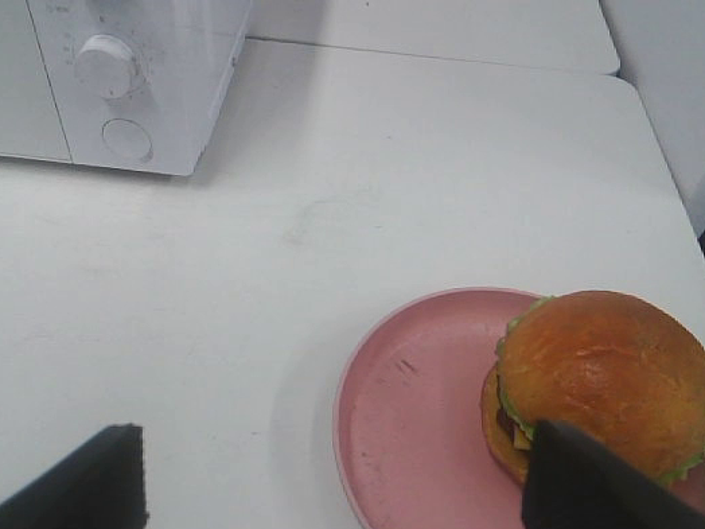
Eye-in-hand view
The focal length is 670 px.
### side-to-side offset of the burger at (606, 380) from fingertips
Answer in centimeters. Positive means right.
+13.3

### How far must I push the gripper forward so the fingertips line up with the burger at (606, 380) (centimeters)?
18.4

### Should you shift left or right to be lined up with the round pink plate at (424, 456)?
right

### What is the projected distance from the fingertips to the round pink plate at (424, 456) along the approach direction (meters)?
0.229

